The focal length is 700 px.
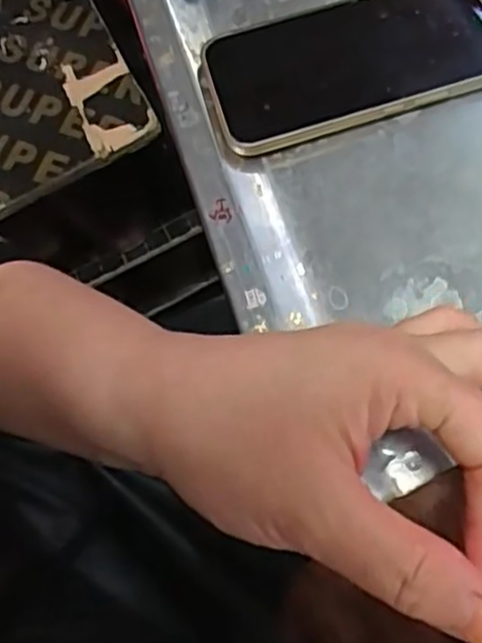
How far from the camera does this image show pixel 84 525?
376 mm

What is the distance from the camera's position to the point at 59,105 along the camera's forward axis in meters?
0.57

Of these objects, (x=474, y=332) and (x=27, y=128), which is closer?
(x=474, y=332)

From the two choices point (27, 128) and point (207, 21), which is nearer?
point (207, 21)

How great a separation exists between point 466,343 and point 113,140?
1.291 feet

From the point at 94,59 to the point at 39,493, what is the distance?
1.174 feet

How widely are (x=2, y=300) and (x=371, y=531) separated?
149mm

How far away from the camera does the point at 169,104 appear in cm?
36.0

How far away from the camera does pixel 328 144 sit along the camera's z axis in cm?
35.5

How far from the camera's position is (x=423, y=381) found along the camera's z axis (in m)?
0.21

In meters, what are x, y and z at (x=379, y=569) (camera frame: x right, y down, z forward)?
(0.038, 0.065, 0.196)

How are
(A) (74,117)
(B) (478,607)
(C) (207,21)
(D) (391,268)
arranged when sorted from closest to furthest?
1. (B) (478,607)
2. (D) (391,268)
3. (C) (207,21)
4. (A) (74,117)

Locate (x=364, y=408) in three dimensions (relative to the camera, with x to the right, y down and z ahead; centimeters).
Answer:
(3.7, 2.5, 21.0)

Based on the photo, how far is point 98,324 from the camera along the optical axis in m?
0.24

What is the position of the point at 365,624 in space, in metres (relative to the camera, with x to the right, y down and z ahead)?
(0.041, 0.096, 0.241)

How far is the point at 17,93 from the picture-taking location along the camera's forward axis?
0.57 m

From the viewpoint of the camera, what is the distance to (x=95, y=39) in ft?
1.89

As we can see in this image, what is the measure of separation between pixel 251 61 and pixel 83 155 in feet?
0.79

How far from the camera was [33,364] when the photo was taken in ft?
0.79

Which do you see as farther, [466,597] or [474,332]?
[474,332]

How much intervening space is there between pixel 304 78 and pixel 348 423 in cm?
20.7

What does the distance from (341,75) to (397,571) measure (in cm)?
24.3

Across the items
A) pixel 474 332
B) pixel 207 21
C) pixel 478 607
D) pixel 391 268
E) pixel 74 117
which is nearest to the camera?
pixel 478 607
